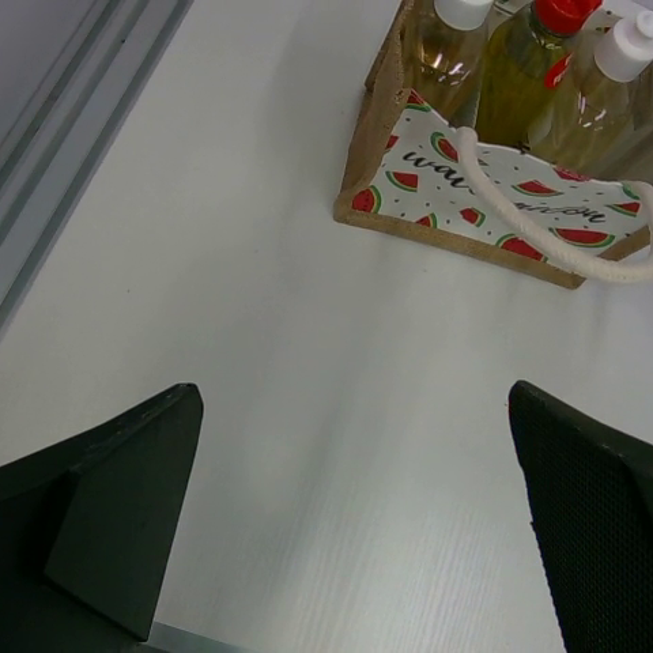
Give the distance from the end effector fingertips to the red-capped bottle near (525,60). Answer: About 26 centimeters
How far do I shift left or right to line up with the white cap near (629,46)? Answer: 16 centimeters to the right
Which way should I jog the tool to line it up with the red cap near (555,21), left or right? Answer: Right
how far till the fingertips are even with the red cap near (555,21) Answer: About 23 centimeters
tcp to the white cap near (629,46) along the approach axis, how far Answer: About 24 centimeters
